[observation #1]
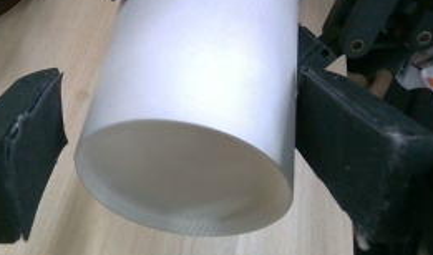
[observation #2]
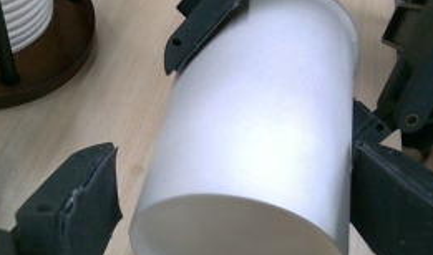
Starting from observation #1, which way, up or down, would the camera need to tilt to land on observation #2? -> Up
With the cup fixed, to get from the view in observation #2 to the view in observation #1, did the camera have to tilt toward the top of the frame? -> No
